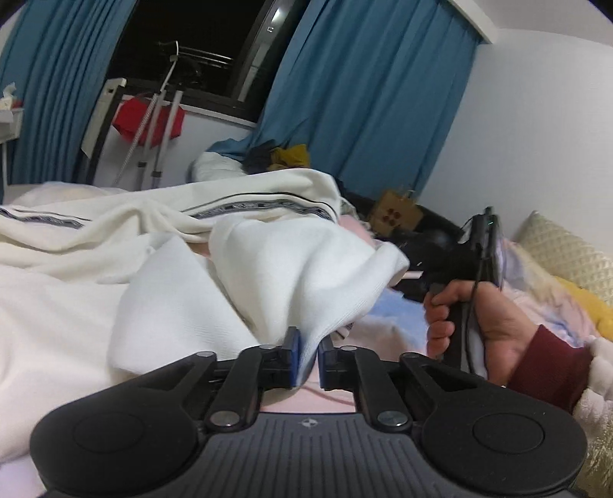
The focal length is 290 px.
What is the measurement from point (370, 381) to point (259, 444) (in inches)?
1.47

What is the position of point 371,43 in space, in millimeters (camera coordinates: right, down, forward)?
(405, -1504, 1463)

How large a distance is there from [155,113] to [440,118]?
6.694 ft

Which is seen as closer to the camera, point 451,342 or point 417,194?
point 451,342

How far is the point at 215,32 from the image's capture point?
1.30m

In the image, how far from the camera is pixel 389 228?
1.92 meters

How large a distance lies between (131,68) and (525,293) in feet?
7.78

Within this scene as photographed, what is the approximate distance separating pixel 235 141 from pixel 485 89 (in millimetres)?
1976

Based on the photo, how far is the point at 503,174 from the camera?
1.57 meters

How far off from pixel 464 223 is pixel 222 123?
5.774 ft

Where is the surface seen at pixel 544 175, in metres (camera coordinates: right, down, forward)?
(1.465, -0.573, 1.286)

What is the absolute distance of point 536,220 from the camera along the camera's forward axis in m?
1.26

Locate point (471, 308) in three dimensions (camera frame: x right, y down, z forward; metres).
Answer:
(0.152, 0.040, 0.239)

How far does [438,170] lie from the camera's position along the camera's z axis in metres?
2.12

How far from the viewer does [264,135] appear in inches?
58.06

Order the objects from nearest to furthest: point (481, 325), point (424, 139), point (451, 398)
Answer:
point (451, 398)
point (481, 325)
point (424, 139)

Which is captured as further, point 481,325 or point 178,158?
point 178,158

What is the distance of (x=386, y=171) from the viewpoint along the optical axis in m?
2.03

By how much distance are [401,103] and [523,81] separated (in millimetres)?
1021

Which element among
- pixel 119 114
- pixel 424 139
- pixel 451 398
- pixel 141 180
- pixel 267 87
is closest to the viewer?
pixel 451 398

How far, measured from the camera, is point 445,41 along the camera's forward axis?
61.48 inches

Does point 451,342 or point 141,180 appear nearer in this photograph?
point 451,342

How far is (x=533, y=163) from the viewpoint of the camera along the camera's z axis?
1351mm
